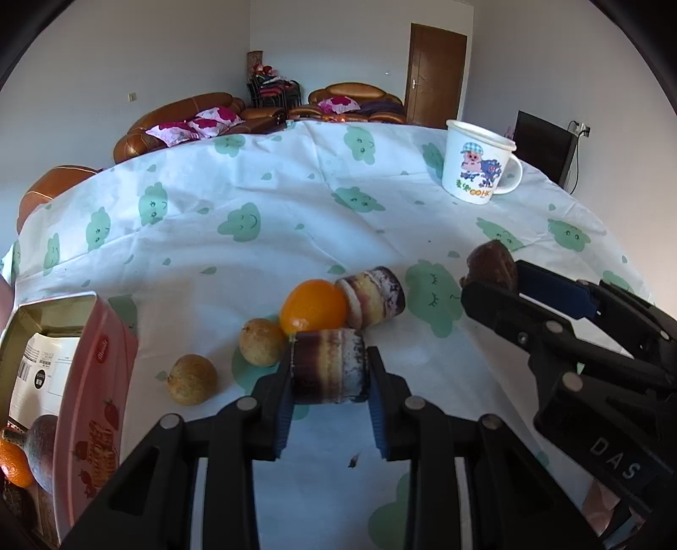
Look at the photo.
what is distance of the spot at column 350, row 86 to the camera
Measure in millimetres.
2899 millimetres

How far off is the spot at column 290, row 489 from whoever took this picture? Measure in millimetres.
92 millimetres

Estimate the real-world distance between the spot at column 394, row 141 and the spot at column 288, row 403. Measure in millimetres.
366 millimetres

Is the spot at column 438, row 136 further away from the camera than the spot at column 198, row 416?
Yes

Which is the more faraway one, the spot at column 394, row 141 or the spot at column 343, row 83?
The spot at column 343, row 83

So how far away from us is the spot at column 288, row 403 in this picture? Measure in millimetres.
90 millimetres

